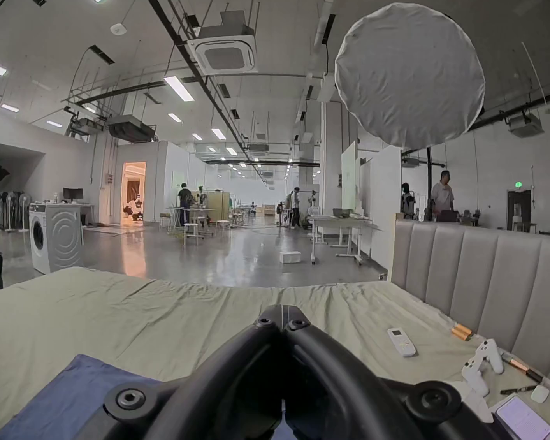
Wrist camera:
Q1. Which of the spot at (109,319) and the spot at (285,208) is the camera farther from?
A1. the spot at (285,208)

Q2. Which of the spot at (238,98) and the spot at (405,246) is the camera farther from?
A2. the spot at (238,98)

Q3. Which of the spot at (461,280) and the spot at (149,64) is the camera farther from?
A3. the spot at (149,64)

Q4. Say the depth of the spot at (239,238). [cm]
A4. ~560 centimeters

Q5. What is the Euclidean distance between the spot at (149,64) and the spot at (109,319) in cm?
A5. ~627 centimeters

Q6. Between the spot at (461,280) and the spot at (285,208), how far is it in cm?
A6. ~684 centimeters

